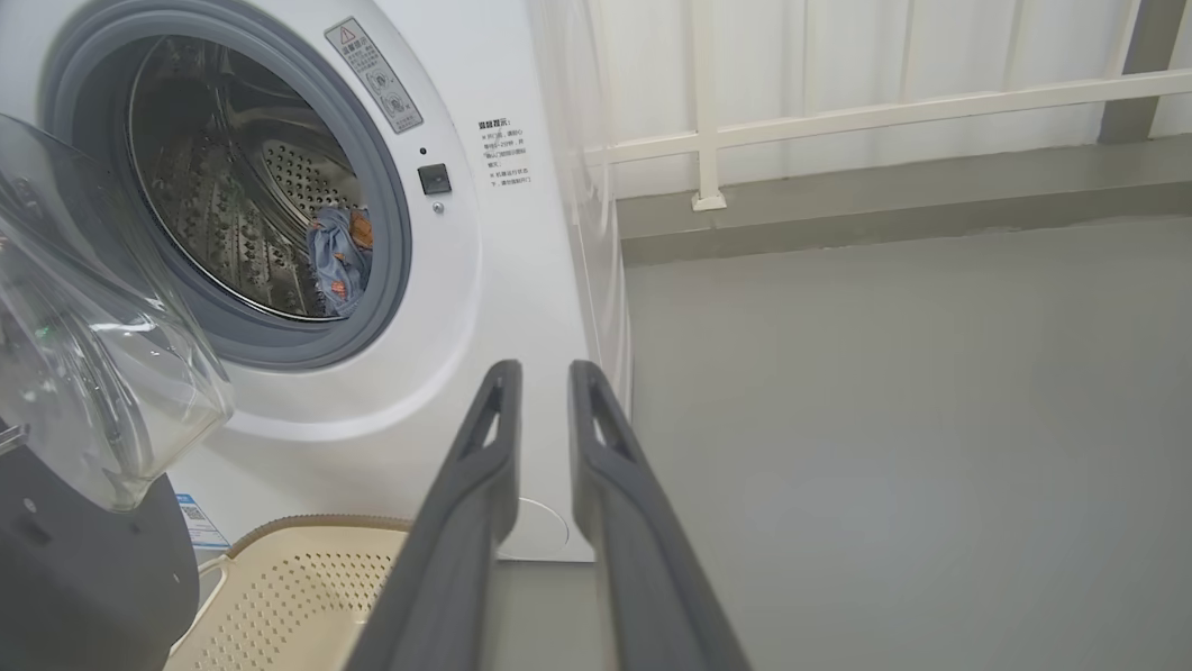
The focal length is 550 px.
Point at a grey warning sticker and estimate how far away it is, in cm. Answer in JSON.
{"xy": [346, 36], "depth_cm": 36.2}
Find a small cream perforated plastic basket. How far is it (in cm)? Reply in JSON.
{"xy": [282, 615], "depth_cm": 56.4}
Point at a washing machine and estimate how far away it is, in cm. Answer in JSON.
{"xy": [272, 42], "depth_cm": 37.1}
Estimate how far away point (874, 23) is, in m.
0.979
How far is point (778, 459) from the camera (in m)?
0.654
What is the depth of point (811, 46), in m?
1.006
